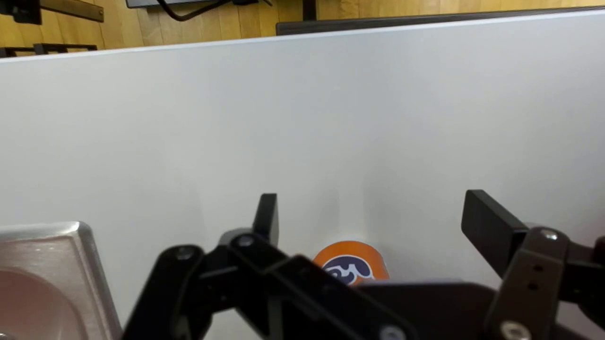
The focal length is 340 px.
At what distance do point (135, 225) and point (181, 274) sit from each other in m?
0.176

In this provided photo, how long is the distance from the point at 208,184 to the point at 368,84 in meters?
0.126

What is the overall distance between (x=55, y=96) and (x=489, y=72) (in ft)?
0.895

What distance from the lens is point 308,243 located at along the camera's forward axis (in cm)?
25.3

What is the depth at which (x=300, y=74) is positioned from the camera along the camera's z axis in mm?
214

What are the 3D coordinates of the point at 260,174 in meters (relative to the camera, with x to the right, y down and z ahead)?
(-0.031, 0.006, 0.236)

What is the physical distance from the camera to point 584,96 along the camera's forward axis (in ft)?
0.714

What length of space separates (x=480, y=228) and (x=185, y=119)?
0.589ft

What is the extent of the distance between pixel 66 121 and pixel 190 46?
98mm

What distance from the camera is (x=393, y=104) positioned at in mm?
220

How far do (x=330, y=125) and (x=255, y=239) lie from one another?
126mm

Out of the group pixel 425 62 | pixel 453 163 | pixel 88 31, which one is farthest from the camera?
pixel 88 31

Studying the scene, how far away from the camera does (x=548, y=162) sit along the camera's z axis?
0.232 metres

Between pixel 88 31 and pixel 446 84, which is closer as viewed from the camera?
pixel 446 84

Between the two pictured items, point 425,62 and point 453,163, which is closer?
point 425,62

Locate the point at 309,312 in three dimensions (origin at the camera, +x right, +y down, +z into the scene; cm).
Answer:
(0.1, 3.4, 8.1)

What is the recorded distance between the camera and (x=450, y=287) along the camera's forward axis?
9.1 cm

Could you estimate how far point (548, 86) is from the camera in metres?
0.216

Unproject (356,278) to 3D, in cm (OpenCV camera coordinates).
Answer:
(3.1, 6.8, 21.0)

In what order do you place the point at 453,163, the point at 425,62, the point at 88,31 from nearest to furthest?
the point at 425,62
the point at 453,163
the point at 88,31

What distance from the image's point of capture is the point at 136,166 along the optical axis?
0.768ft

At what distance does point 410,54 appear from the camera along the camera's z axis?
0.209 metres

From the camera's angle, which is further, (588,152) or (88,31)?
(88,31)
